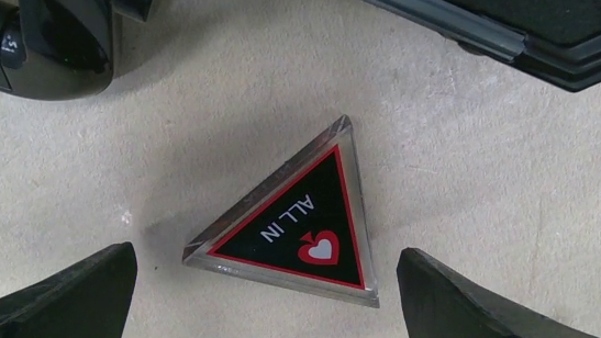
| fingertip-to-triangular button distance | 1 centimeter |
